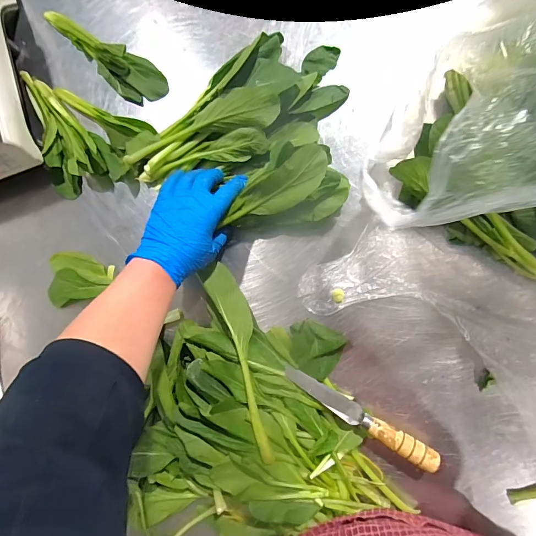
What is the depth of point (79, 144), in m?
0.517
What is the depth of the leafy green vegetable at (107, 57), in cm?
53.4
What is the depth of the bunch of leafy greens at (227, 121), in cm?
47.1
